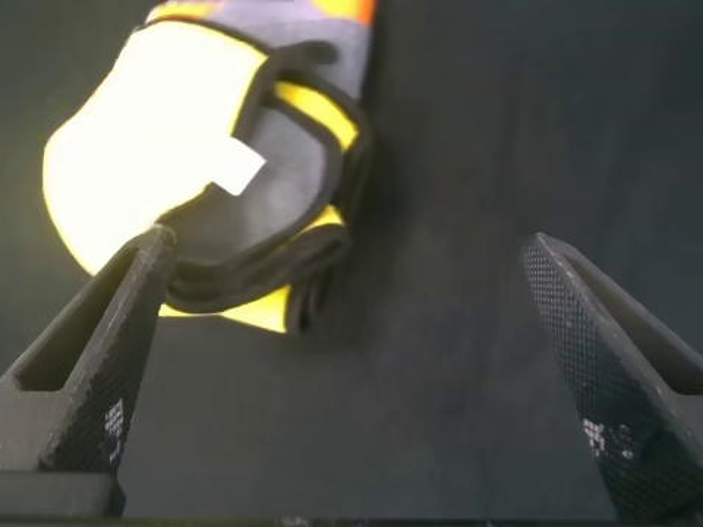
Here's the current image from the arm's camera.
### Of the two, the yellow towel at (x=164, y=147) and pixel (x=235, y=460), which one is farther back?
Pixel (x=235, y=460)

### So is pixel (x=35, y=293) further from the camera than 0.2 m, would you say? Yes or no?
Yes

